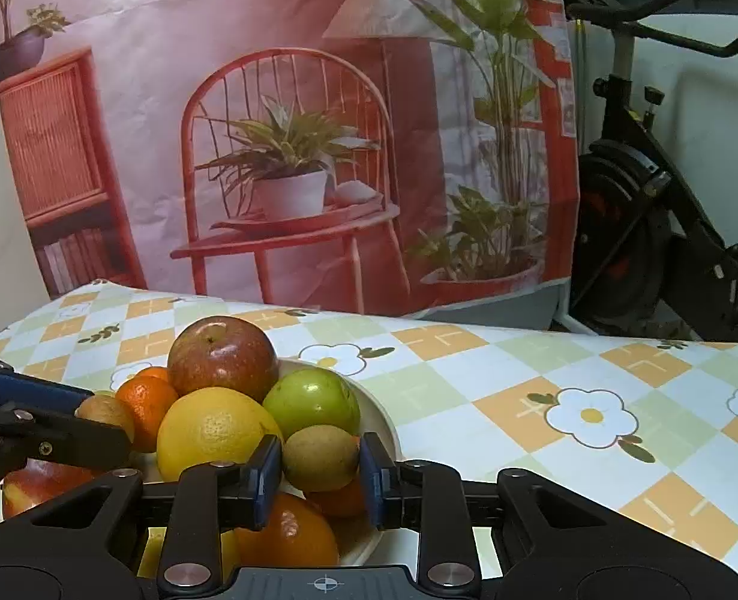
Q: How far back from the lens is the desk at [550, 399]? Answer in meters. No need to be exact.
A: about 0.25 m
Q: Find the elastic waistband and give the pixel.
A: not in frame
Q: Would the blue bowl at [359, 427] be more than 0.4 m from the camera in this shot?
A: can't see any blue bowl
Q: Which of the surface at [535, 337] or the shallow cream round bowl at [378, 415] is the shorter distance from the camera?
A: the shallow cream round bowl at [378, 415]
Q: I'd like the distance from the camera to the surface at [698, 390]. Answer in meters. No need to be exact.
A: about 0.23 m
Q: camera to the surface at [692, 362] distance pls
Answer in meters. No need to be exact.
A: about 0.26 m
